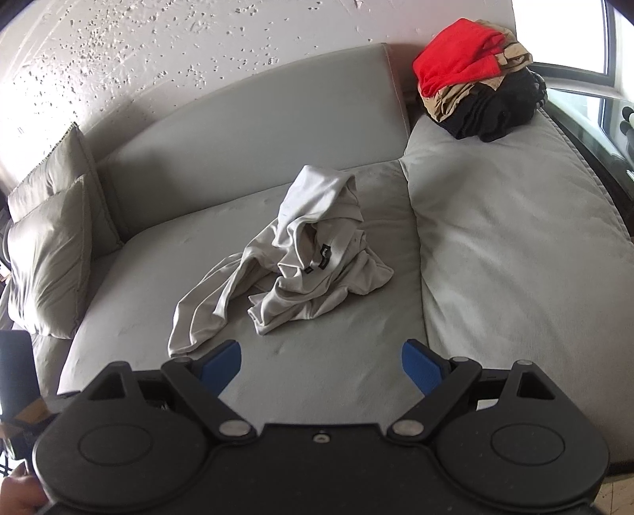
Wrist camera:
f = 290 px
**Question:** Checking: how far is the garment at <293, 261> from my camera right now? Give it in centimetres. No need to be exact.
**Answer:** around 35 cm

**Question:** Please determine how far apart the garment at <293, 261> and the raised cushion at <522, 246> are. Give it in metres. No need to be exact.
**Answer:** around 0.27 m

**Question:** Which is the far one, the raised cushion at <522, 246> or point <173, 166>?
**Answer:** point <173, 166>

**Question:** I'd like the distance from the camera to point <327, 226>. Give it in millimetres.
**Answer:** around 333 mm

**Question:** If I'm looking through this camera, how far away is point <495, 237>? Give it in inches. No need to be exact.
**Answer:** around 12 in

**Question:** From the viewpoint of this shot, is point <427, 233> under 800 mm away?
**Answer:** yes

